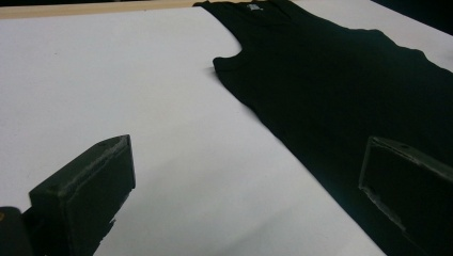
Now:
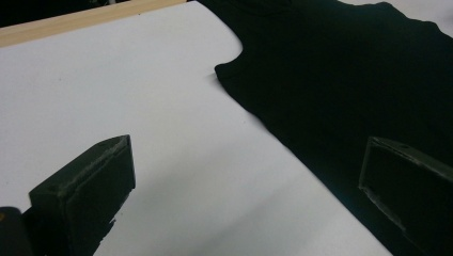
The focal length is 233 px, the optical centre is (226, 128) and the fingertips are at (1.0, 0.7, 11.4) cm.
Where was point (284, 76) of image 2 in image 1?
[281, 76]
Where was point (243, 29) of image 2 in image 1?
[243, 34]
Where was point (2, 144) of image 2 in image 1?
out of view
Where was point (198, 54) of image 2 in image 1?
[197, 49]
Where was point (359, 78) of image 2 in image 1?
[352, 86]
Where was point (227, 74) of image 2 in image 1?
[225, 68]
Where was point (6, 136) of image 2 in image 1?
out of view
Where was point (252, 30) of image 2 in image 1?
[252, 35]
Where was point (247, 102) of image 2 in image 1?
[242, 95]
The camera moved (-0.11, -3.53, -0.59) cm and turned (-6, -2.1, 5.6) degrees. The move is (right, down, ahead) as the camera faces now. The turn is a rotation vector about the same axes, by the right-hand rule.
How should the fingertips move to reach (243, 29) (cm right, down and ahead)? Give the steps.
Same point in image 1: (243, 34)
Lens distortion: small
With the camera's turn undone = (243, 34) rotated by (6, 2.1, -5.6) degrees = (242, 2)
Disparity in y = 2 - 29 = -27 px
Pixels from centre = 2 - 128 = -126 px
Depth = (focal length * move down - pixels from centre * move ahead) / disparity = (233 * (-3.53) - (-126) * (-0.59)) / (-27) = (-822.49 - 74.34) / (-27) = -896.83 / (-27) = 33.2 cm
Right of the camera = (x - centre x) * depth / focal length = (243 - 226) * 33.2 / 233 = 2.4 cm
Down from the camera = (y - centre y) * depth / focal length = (29 - 128) * 33.2 / 233 = -14.1 cm
From the fingertips = (right, down, depth) - fingertips = (2.4, -14.1, 33.2) - (1.0, 0.7, 11.4) = (1.4, -14.8, 21.8) cm
Between the fingers? no
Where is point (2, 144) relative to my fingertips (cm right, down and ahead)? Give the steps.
Same point in image 1: out of view, so can't triangulate
Depth by eye ~ 20.2 cm
Right of the camera ~ -19.6 cm
Down from the camera ~ 1.4 cm
From the fingertips = (right, down, depth) - fingertips = (-19.6, 1.4, 20.2) - (1.0, 0.7, 11.4) = (-20.6, 0.7, 8.8) cm
Between the fingers? no
